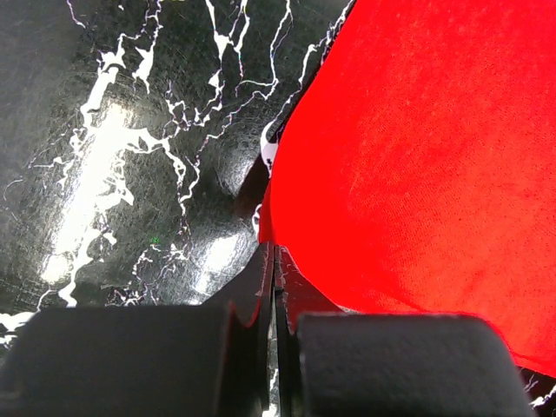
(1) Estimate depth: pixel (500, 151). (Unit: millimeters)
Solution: 241
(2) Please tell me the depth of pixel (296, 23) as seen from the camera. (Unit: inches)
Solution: 7
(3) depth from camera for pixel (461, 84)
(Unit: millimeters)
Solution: 221
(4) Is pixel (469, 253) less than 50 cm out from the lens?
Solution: Yes.
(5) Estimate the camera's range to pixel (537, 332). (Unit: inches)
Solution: 11
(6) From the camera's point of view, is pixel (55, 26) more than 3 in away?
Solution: Yes.
